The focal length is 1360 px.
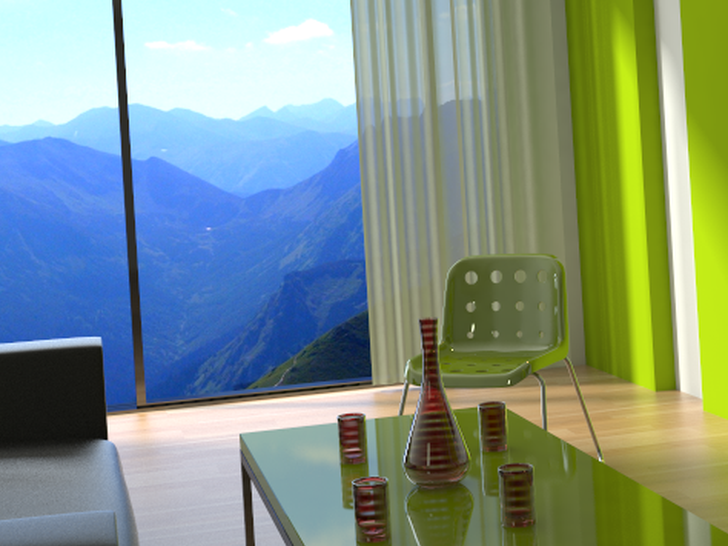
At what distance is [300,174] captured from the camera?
12.8 meters

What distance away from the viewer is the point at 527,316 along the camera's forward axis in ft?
15.8

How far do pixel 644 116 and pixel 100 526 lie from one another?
14.5 ft

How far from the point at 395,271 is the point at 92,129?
21.4 ft

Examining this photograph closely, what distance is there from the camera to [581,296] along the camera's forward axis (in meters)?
6.99

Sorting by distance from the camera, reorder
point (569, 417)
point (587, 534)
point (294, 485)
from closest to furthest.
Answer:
1. point (587, 534)
2. point (294, 485)
3. point (569, 417)

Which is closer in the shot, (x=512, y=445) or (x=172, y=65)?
(x=512, y=445)

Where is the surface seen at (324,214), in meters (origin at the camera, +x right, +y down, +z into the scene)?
(-0.36, -0.55, 12.82)

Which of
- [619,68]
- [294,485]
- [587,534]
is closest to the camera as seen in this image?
[587,534]

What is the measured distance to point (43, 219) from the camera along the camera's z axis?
12448 millimetres

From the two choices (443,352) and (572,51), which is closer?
(443,352)

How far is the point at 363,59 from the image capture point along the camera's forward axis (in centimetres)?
656

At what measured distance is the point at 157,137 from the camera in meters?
12.6

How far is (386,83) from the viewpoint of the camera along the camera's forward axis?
21.6ft

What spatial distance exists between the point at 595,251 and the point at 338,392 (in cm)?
144

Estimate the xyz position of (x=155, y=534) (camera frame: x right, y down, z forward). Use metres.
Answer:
(-0.64, 0.81, 4.40)

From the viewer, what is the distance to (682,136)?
584cm

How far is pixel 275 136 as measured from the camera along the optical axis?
41.8ft

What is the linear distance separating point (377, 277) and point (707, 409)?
1788 mm

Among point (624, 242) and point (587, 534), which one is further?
point (624, 242)

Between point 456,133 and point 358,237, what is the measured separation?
6.20 metres

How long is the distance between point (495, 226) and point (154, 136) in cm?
653

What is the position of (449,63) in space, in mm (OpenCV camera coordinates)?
(418, -1026, 6627)
